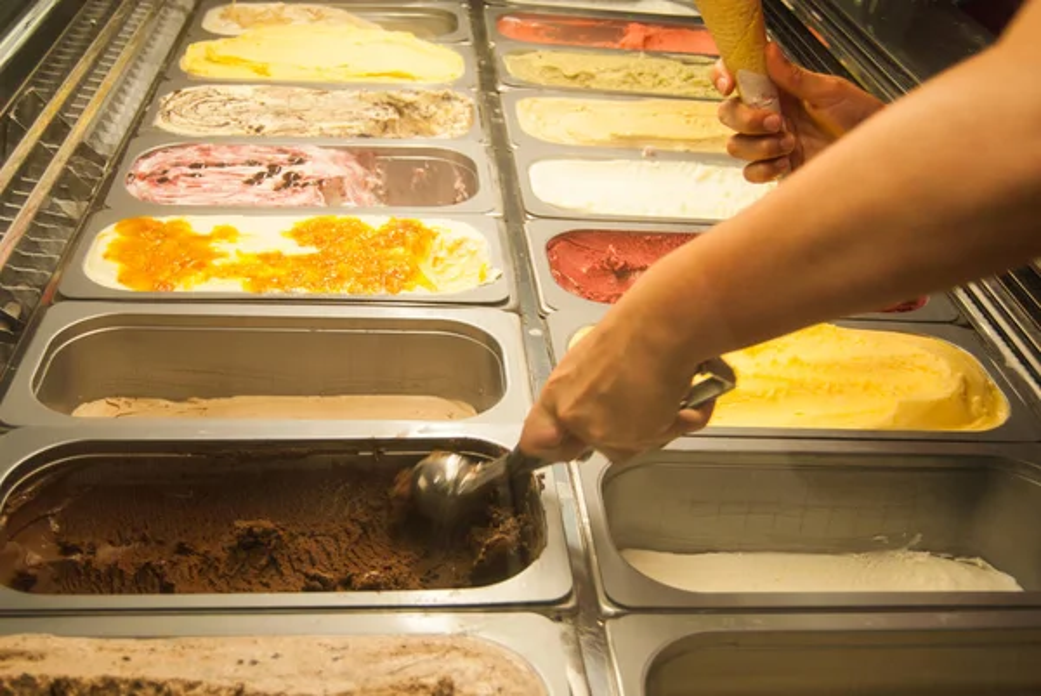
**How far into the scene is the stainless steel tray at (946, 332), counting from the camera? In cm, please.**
I'd say 103.6 centimetres.

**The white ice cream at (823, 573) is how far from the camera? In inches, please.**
About 36.1 inches.

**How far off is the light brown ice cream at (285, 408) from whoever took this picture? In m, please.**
Roughly 0.989 metres from the viewpoint.

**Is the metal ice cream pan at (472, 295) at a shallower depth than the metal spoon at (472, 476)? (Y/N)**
N

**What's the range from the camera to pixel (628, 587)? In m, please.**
0.799 metres, roughly.

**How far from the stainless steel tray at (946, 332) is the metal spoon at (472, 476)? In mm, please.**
Straight line: 424 millimetres.

